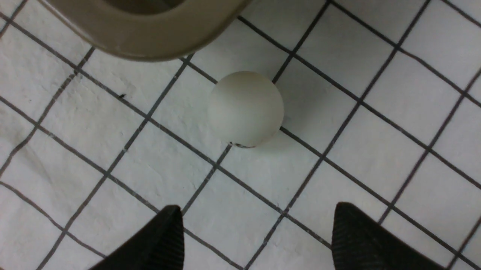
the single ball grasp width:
40 millimetres
